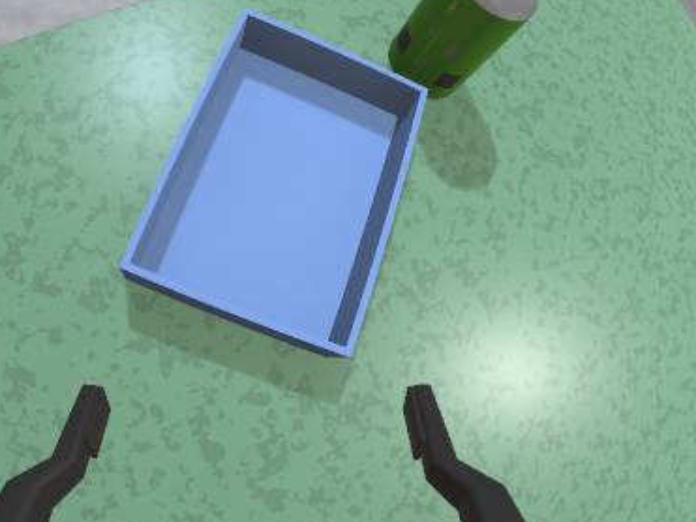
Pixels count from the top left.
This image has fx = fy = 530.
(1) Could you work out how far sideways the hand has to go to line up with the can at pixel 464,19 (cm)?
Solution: The left/right gap between the gripper fingers and the can at pixel 464,19 measures 12.7 cm right.
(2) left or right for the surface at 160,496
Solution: The lateral correction needed for the surface at 160,496 is to the left.
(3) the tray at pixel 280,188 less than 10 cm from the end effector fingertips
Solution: No
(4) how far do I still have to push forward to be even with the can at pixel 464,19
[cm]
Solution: Ignoring sideways offset, the can at pixel 464,19 is ahead of the fingertips along the tool axis by 22.7 cm.
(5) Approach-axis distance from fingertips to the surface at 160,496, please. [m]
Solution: The along-axis distance from the fingertips to the surface at 160,496 works out to 0.061 m.
